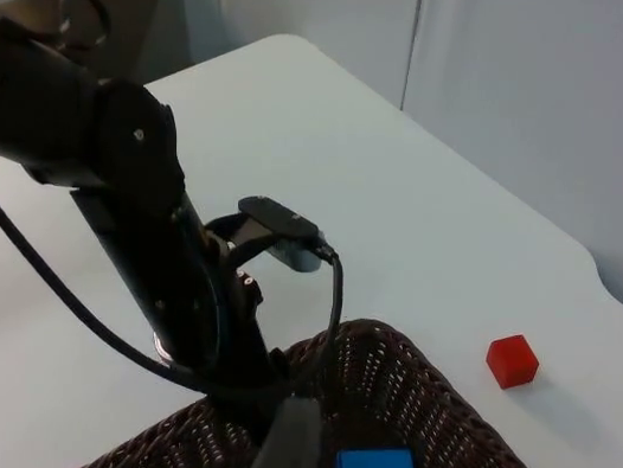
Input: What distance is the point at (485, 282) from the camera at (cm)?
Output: It's roughly 66.9 cm from the lens.
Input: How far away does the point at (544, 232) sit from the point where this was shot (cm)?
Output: About 71.6 cm.
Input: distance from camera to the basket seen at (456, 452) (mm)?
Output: The depth is 511 mm.
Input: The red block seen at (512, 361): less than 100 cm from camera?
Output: Yes.
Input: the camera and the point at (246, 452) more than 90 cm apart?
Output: No.
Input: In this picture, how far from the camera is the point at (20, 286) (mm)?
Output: The depth is 639 mm.
